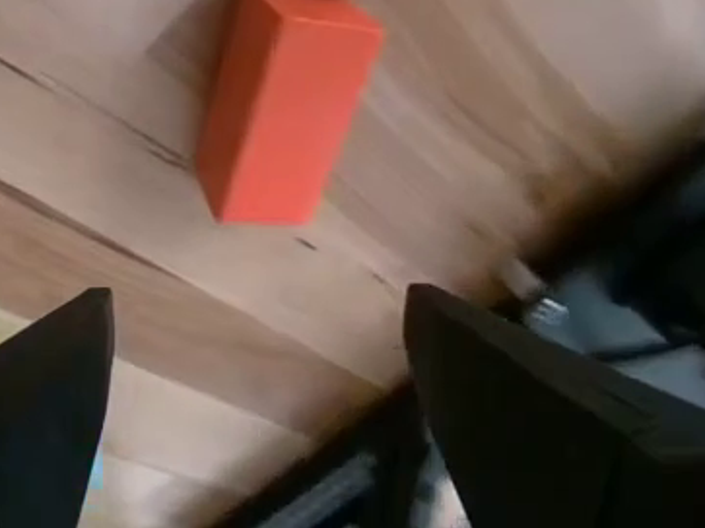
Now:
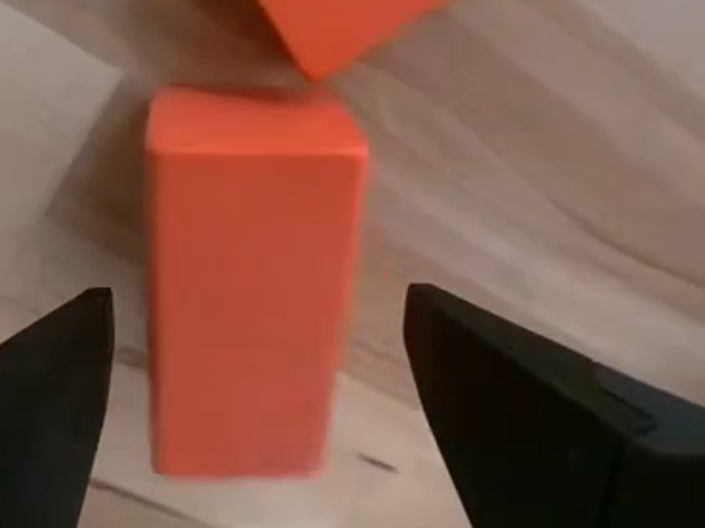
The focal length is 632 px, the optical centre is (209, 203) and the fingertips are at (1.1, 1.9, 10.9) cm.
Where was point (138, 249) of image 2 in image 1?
[203, 84]
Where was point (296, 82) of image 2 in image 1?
out of view
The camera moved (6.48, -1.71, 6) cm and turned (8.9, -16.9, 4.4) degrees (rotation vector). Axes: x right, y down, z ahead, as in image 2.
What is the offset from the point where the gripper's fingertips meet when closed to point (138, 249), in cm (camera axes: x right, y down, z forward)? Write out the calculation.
Same point in image 1: (203, 84)
Lens distortion: small
Without the rotation = (203, 84) rotated by (-8.9, 16.9, -4.4) degrees = (387, 175)
Parallax in x = 387 - 138 = 249 px
Pixels from centre = 387 - 209 = 178 px
Depth = (focal length × move right - pixels from centre × move ahead) / parallax = (632 × 6.48 - 178 × 6) / 249 = (4095.36 - 1068) / 249 = 3027.36 / 249 = 12.2 cm
Right of the camera = (x - centre x) × depth / focal length = (138 - 209) × 12.2 / 632 = -1.4 cm
Down from the camera = (y - centre y) × depth / focal length = (249 - 203) × 12.2 / 632 = 0.9 cm
From the fingertips = (right, down, depth) - fingertips = (-1.4, 0.9, 12.2) - (1.1, 1.9, 10.9) = (-2.5, -1.0, 1.3) cm
Between the fingers? no
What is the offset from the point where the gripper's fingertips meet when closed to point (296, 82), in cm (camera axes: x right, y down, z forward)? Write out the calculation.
Same point in image 1: out of view, so can't triangulate
Estimated depth ≈ 10.8 cm
Right of the camera = (x - centre x) × depth / focal length = (296 - 209) × 10.8 / 632 = 1.5 cm
Down from the camera = (y - centre y) × depth / focal length = (82 - 203) × 10.8 / 632 = -2.1 cm
From the fingertips = (right, down, depth) - fingertips = (1.5, -2.1, 10.8) - (1.1, 1.9, 10.9) = (0.4, -4.0, -0.1) cm
Between the fingers? no
